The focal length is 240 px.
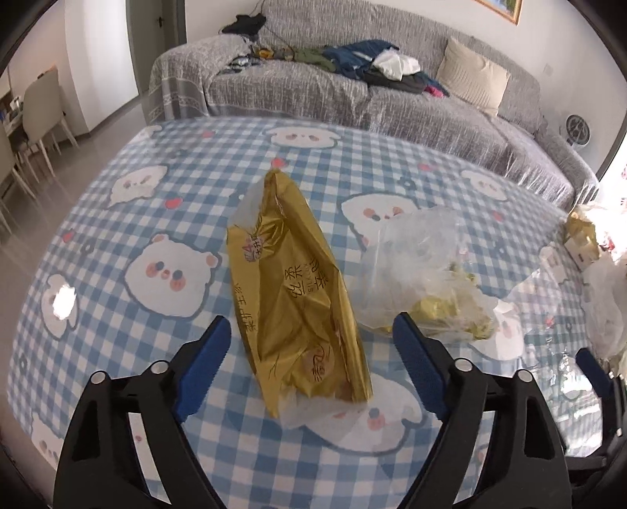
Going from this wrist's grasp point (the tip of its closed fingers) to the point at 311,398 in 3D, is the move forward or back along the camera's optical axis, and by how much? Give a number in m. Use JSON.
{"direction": "forward", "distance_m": 0.025}

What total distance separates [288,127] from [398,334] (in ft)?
1.217

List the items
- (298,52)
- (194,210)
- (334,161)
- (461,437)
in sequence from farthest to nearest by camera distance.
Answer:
(298,52), (334,161), (194,210), (461,437)

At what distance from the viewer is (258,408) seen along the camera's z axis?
0.147 meters

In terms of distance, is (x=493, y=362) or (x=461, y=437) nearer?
(x=461, y=437)

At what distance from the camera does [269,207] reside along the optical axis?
0.174m

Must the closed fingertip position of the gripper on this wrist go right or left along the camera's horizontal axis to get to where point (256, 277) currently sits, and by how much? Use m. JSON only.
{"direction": "left", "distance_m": 0.041}

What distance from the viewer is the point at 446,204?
28.9cm

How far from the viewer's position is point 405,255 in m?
0.156

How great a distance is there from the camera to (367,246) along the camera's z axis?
0.773 feet

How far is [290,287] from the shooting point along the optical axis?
0.148m

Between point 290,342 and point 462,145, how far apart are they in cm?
100.6

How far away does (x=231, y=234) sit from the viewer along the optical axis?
19.4cm

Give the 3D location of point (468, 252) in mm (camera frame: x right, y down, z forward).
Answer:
(187, -5, 245)

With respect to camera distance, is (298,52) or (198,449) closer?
(198,449)

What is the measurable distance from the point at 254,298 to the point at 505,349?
25.7 centimetres

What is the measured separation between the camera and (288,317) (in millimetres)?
148

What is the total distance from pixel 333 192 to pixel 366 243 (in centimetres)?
7.8

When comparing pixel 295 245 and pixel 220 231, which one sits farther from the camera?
pixel 220 231

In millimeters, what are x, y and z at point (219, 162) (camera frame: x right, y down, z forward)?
(-126, -129, 295)

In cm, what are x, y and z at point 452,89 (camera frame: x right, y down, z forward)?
(76.1, -90.4, 90.0)

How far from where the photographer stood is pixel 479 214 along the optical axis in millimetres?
290

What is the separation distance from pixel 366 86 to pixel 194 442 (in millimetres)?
1040

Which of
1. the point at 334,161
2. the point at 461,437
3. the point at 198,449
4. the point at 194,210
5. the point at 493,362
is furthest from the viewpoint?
the point at 334,161

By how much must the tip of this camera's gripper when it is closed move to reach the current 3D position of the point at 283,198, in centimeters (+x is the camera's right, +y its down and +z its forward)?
(-1.8, -7.2, 2.1)

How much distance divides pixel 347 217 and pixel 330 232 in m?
0.029

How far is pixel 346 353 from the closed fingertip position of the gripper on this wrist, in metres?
0.034
